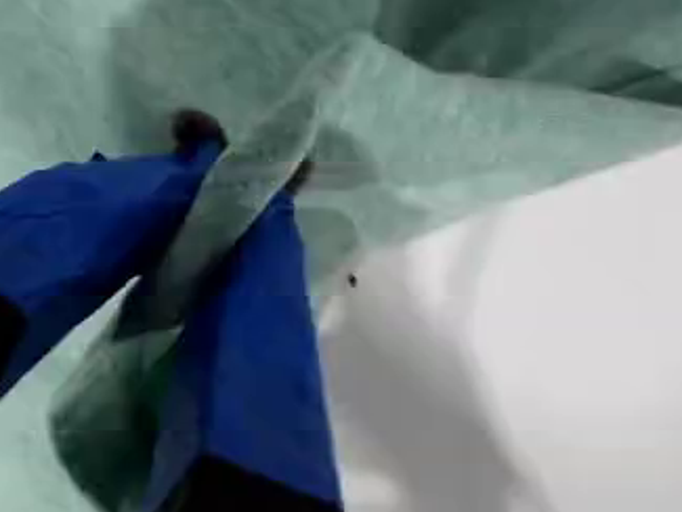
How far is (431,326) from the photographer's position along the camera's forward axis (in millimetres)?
239

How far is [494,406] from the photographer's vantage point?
0.796 feet

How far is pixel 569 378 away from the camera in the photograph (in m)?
0.235

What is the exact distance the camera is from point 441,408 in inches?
9.73

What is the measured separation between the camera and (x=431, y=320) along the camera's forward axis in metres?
0.239
